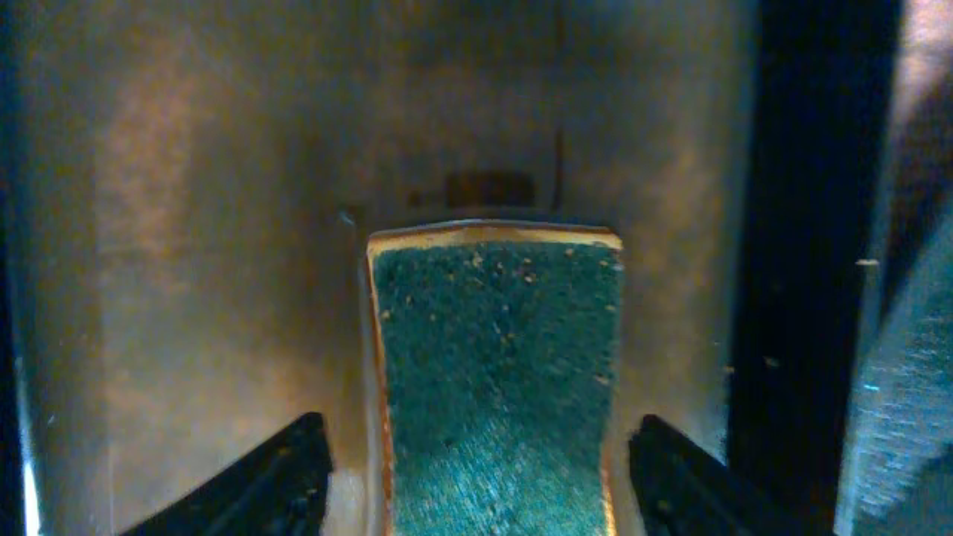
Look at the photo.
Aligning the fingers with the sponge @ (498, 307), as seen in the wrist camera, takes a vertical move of 1.1 inches up.
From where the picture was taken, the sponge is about 3.5 inches away.
